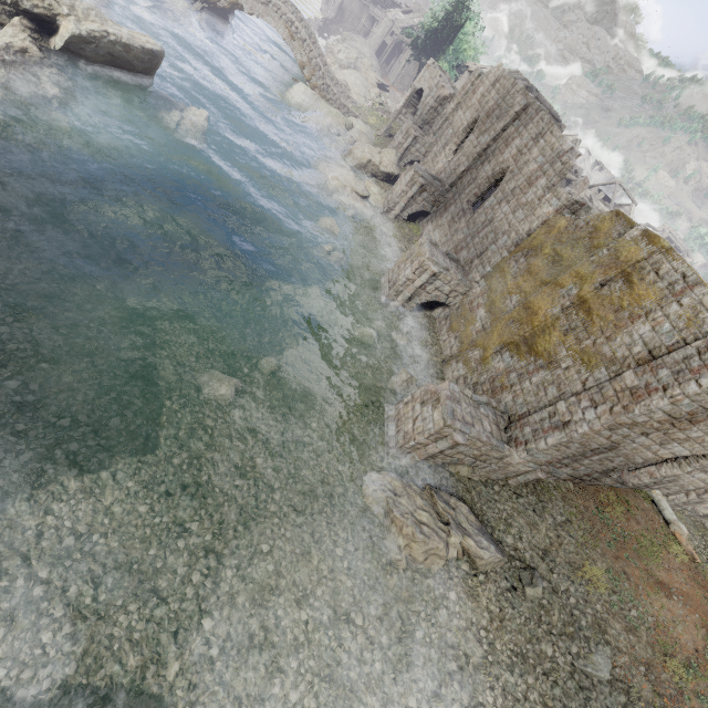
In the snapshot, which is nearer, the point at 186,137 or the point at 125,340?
the point at 125,340

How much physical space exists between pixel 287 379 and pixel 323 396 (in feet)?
5.13

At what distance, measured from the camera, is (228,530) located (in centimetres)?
938

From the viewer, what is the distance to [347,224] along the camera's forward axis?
2333 cm

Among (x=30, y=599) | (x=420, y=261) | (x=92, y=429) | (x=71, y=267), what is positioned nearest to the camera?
(x=30, y=599)

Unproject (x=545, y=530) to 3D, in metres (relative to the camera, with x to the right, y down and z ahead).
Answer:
(7.30, 6.71, 13.46)

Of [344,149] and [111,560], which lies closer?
[111,560]

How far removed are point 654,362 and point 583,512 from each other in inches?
291

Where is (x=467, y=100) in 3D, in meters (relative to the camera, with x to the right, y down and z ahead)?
(9.05, -20.26, 28.25)

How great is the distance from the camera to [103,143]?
15773mm

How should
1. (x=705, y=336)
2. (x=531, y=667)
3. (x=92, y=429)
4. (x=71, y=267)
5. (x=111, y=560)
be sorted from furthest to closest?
(x=71, y=267), (x=531, y=667), (x=705, y=336), (x=92, y=429), (x=111, y=560)

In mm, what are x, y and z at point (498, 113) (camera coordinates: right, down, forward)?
(9628, -16047, 23609)

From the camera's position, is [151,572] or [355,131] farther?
[355,131]

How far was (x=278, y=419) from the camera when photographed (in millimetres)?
12273

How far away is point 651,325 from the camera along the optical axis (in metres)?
11.0

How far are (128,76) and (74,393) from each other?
17014 millimetres

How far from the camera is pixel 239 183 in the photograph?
66.5 ft

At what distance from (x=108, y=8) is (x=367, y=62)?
3750 cm

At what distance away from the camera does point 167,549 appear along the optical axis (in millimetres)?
8461

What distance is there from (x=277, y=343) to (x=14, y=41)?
1505 cm

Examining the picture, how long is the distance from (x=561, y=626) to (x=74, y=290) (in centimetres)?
1898

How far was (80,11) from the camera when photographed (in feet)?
48.2

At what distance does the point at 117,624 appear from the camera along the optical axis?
7266 millimetres
